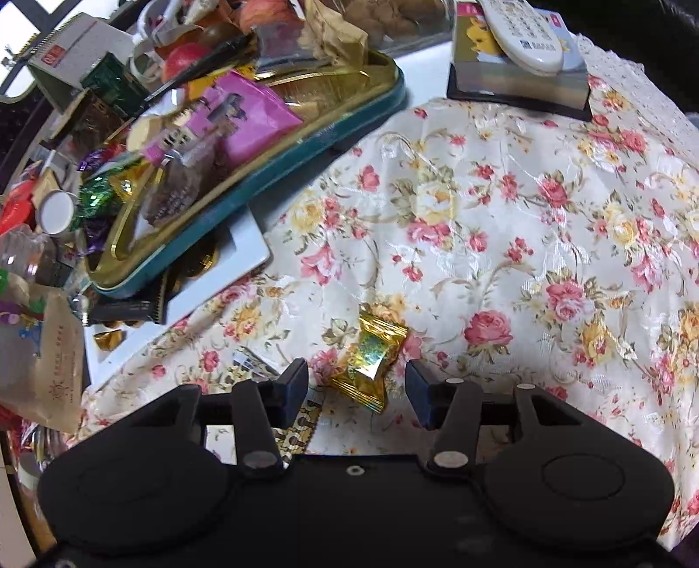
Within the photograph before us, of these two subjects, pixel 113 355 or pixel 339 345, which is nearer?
pixel 339 345

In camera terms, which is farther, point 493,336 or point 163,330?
point 163,330

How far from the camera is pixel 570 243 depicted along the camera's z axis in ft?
0.57

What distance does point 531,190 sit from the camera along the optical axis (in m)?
0.19

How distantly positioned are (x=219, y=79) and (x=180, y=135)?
0.05m

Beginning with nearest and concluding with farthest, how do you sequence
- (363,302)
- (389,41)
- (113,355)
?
1. (363,302)
2. (113,355)
3. (389,41)

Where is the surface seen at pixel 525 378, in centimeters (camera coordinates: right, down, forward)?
(9.3, 5.1, 15.9)

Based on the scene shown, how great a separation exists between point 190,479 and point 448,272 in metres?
0.17

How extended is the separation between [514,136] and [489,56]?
7.1 centimetres

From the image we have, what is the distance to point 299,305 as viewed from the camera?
0.691ft

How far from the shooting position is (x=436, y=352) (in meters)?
0.18

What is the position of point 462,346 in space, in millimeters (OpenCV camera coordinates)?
(59, 33, 175)

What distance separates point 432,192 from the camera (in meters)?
0.20

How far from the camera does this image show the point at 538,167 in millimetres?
192

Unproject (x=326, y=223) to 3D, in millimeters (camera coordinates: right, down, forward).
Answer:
(-21, -42, 210)

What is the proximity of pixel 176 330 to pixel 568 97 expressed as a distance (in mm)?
353

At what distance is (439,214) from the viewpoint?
0.654ft

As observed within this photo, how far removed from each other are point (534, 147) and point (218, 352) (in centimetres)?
27.3

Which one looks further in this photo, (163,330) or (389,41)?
(389,41)

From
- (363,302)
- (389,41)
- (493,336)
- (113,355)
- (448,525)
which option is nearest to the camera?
(448,525)

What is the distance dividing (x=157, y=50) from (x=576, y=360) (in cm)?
62.8

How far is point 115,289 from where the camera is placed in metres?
0.19

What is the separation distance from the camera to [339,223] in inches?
8.19
